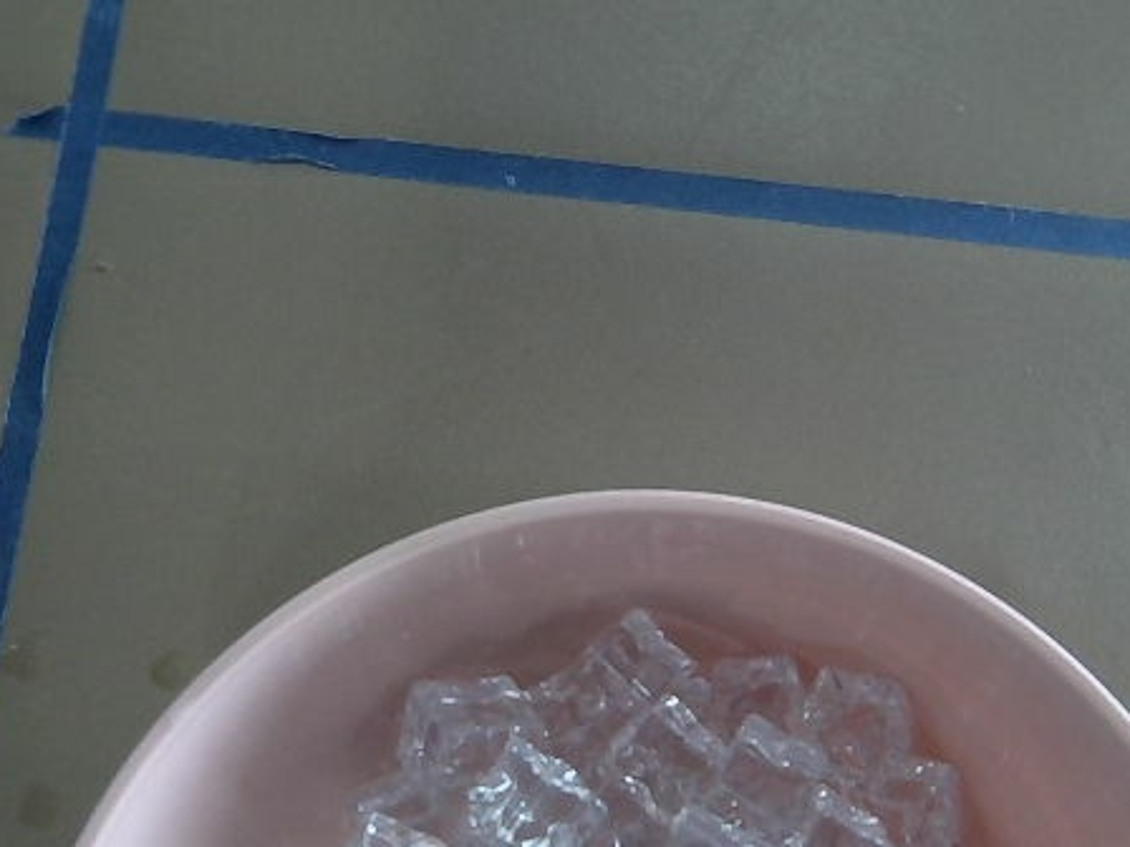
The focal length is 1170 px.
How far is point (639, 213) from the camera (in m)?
0.302
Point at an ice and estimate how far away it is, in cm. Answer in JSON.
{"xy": [533, 802], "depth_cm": 23.9}
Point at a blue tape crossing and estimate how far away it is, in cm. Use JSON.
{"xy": [92, 84], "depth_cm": 30.8}
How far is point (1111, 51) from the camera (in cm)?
30.4
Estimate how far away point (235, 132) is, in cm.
30.6
